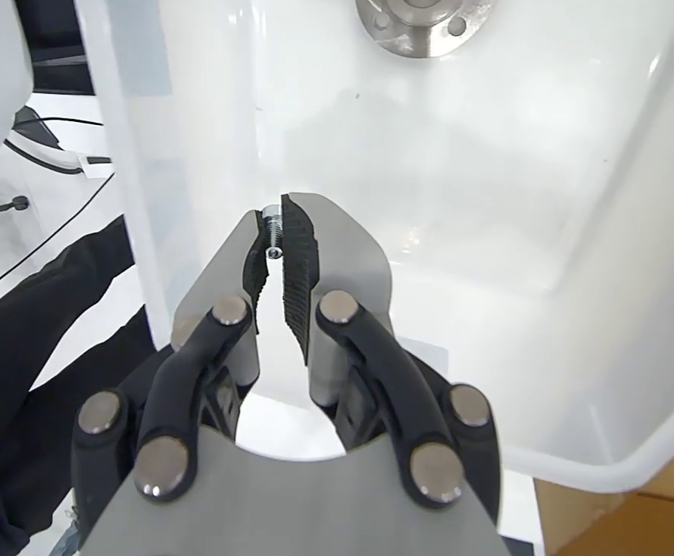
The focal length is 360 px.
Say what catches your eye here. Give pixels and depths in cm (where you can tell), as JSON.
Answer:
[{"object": "clear tray", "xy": [598, 468]}, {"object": "cardboard box", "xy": [659, 508], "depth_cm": 29.9}]

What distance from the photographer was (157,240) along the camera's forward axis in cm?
13.3

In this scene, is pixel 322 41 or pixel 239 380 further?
pixel 322 41

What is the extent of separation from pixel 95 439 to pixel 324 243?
0.067m

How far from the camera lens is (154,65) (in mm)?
109

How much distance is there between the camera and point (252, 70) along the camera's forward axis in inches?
6.68

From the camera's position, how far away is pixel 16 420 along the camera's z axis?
614 millimetres

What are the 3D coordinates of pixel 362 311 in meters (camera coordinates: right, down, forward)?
(0.005, 0.008, 0.089)

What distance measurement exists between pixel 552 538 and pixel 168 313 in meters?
0.289

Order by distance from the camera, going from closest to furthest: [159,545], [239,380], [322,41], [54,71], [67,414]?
1. [159,545]
2. [239,380]
3. [322,41]
4. [54,71]
5. [67,414]

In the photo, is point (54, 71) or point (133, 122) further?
point (54, 71)

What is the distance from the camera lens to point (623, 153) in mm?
161

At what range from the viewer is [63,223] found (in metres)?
1.241

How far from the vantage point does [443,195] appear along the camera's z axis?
193 millimetres

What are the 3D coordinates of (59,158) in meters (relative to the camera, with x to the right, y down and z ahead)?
(-0.871, -0.360, 1.021)

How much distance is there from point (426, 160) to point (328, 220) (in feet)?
0.313

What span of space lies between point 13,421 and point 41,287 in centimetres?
27.7

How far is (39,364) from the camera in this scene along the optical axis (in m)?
0.680
